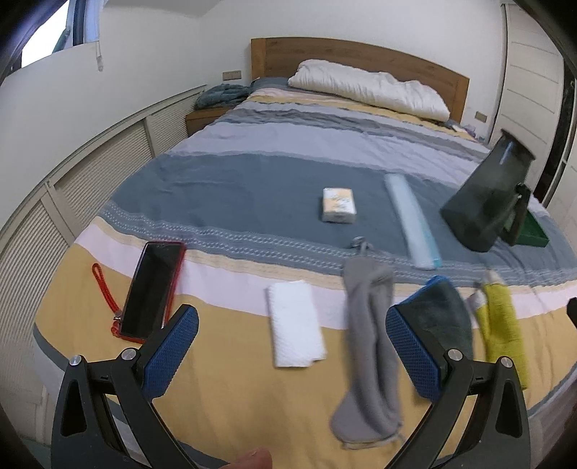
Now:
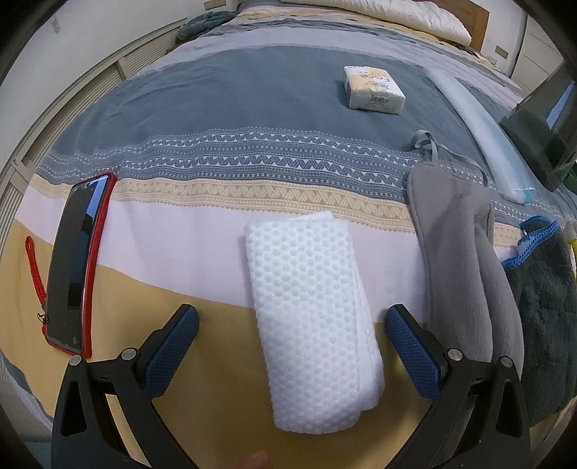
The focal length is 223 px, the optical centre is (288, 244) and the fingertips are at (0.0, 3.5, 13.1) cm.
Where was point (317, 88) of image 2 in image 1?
[305, 204]
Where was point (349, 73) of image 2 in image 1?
[325, 196]
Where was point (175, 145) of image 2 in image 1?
[226, 237]
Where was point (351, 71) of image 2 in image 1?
[327, 195]
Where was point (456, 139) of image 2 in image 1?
[386, 234]
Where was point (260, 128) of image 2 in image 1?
[273, 236]
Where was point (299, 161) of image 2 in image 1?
[292, 256]
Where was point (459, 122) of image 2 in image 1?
[395, 219]
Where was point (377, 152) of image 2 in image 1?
[331, 251]
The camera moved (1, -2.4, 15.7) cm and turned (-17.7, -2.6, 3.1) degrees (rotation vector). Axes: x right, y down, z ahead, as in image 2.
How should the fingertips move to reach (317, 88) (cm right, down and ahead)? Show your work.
Match in image 1: (305, 204)
Lens distortion: too large to triangulate
Estimated depth ≈ 18.3 cm
Right of the camera ≈ 3.0 cm
Down from the camera ≈ -15.6 cm
Offset = (right, down, depth) − fingertips = (3.0, -15.6, 18.3) − (0.0, 3.5, 13.1) = (3.0, -19.1, 5.2) cm
Between the fingers? no
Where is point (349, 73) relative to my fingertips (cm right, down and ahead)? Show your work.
Match in image 1: (325, 196)
Lens distortion: too large to triangulate
Estimated depth ≈ 16.8 cm
Right of the camera ≈ 6.1 cm
Down from the camera ≈ -17.0 cm
Offset = (right, down, depth) − fingertips = (6.1, -17.0, 16.8) − (0.0, 3.5, 13.1) = (6.1, -20.5, 3.7) cm
Between the fingers? no
